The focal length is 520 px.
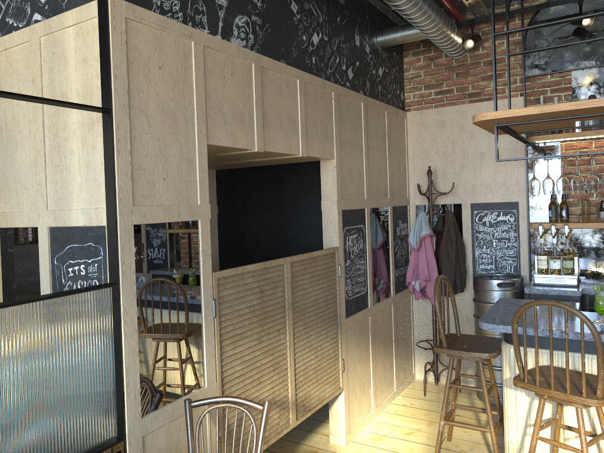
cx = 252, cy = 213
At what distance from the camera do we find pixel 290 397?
3010mm

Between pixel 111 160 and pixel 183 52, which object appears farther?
pixel 183 52

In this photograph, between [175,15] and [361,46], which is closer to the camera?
[175,15]

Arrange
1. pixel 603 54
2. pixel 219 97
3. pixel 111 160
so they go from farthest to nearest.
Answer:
1. pixel 603 54
2. pixel 219 97
3. pixel 111 160

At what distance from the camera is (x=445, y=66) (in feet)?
15.4

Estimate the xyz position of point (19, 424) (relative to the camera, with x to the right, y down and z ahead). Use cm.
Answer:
(-75, 68, 168)

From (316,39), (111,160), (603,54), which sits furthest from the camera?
(603,54)

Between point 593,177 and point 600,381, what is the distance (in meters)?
1.14

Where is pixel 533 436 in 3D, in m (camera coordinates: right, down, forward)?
(1.43, 1.14, 2.64)

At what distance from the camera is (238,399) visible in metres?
2.14

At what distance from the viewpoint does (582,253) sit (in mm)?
4147

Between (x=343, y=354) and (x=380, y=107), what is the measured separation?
2.03m

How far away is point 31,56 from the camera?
7.43 feet

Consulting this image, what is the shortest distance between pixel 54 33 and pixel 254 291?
1.55 meters

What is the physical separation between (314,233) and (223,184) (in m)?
0.99

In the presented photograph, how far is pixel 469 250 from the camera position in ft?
15.2

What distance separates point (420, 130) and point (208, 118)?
9.78ft

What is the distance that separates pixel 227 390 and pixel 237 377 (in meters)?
0.09

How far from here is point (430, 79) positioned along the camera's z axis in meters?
4.77

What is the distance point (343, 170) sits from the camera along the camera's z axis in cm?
370

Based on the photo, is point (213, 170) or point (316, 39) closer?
point (316, 39)

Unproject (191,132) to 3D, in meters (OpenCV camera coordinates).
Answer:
(-0.28, -0.37, 2.36)

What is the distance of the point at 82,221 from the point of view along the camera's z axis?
211cm
